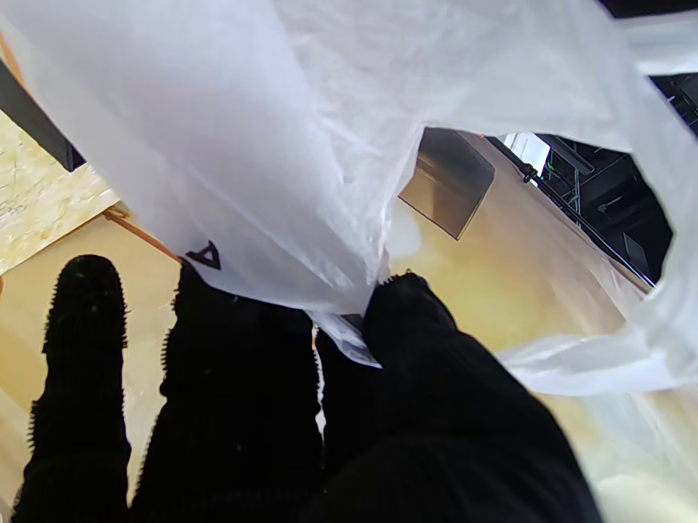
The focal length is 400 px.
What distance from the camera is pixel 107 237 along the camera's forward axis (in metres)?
0.464

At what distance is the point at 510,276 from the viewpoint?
77.9 cm

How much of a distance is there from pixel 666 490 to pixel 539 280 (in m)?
0.372

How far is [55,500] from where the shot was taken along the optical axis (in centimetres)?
7.1

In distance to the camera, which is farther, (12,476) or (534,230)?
(534,230)

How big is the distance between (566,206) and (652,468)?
2.030ft

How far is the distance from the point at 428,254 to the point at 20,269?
0.574 meters

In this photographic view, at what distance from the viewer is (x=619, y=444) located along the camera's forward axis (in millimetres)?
699

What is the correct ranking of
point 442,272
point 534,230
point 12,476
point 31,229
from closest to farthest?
1. point 12,476
2. point 31,229
3. point 442,272
4. point 534,230

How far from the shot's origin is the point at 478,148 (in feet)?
3.266

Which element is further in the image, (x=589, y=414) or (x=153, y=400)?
(x=589, y=414)

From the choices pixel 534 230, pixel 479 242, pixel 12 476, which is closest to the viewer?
pixel 12 476

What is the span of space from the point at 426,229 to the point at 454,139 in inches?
13.30

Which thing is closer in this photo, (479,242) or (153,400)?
(153,400)

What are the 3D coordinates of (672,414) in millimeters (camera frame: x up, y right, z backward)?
(-284, 594, -827)

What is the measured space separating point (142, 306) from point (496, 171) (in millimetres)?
855

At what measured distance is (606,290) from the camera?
0.966m

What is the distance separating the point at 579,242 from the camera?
103.4 cm

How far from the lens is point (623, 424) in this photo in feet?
2.396

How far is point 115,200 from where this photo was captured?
0.458 meters

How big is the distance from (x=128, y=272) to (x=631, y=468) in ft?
2.614

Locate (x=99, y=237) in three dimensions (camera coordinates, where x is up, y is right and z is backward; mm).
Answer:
(30, -312, -459)

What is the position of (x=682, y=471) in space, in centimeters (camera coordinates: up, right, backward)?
(-34.9, 54.6, -73.9)
